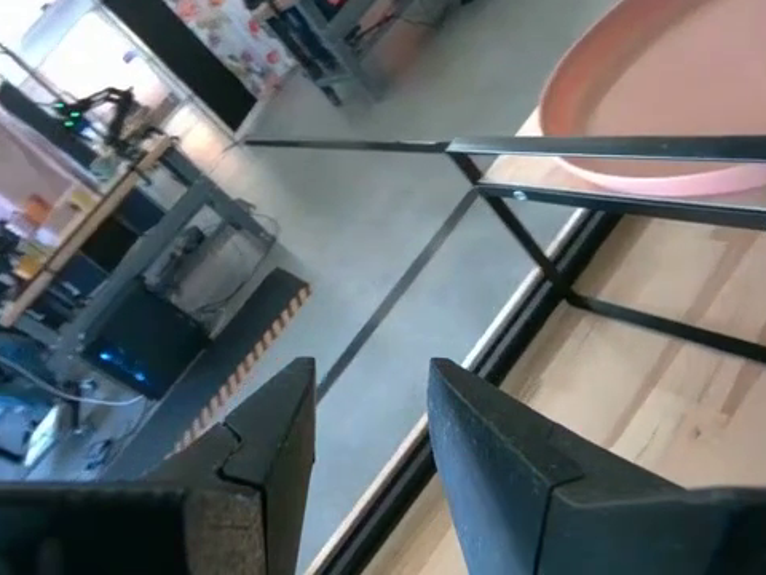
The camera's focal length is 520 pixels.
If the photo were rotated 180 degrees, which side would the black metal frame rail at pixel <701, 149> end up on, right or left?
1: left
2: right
1: left

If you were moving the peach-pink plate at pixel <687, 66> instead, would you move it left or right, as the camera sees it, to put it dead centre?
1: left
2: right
1: left

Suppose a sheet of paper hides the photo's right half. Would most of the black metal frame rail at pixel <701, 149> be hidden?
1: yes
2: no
1: yes

